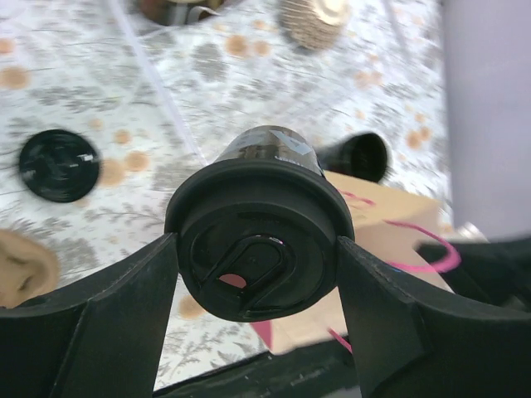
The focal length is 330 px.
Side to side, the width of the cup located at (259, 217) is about 7.7 cm.
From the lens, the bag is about 33.0 cm away.
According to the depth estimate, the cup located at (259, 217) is 13.2 cm from the camera.
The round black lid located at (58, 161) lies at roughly 39.9 cm from the camera.
